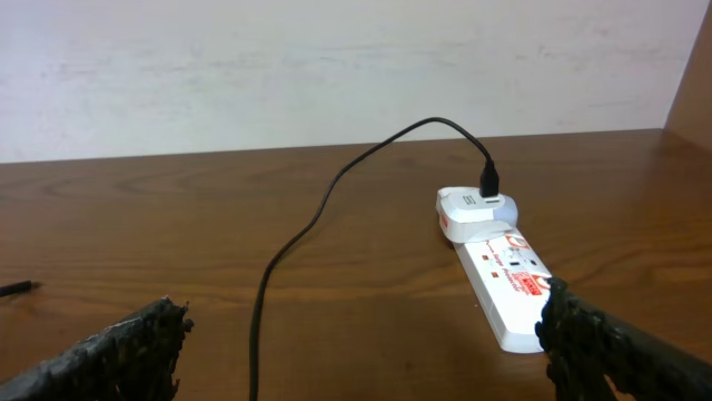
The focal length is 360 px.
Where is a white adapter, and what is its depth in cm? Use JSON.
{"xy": [505, 269], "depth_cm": 31.1}
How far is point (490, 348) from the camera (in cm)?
27.3
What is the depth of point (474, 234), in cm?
34.3
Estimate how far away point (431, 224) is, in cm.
41.3
